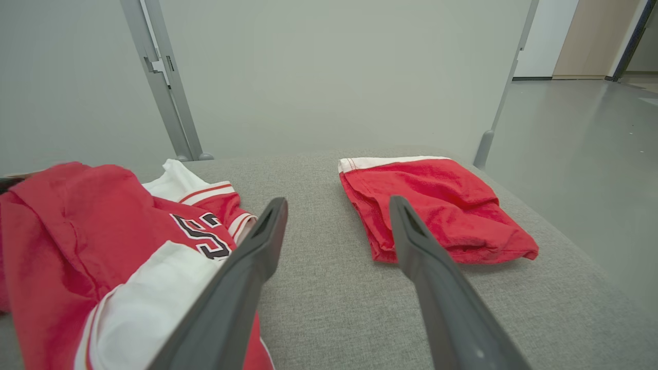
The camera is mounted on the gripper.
**Which is nearer to us in this shot, the point at 51,246 or the point at 176,312?
Options: the point at 51,246 | the point at 176,312**
the point at 176,312

**the point at 65,237 vs the point at 144,294, which is further away
Options: the point at 144,294 | the point at 65,237**
the point at 65,237

**How much distance separates the camera from the point at 234,277?
Options: 2.8 inches | 6.0 inches**
2.8 inches

**Give the depth of the point at 542,129 relative to the camera.
Options: 43.1 inches | 83.0 inches**
83.0 inches

**Tell me how far it is between the point at 542,129 and the point at 234,277.
Options: 157.3 inches | 110.5 inches | 224.0 inches**
110.5 inches

